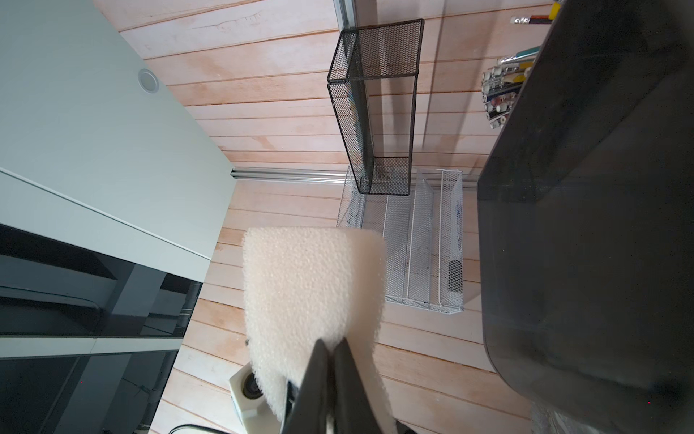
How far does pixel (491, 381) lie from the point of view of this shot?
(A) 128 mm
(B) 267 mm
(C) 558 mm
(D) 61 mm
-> (C) 558 mm
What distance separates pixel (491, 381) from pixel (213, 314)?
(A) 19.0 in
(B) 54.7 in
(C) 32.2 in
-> (C) 32.2 in
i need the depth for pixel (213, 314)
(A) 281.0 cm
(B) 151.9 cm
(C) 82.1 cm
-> (C) 82.1 cm
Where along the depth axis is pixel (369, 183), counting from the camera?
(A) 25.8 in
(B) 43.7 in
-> (A) 25.8 in
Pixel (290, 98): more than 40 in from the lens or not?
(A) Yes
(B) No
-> (B) No
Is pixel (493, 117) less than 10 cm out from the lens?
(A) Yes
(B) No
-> (B) No
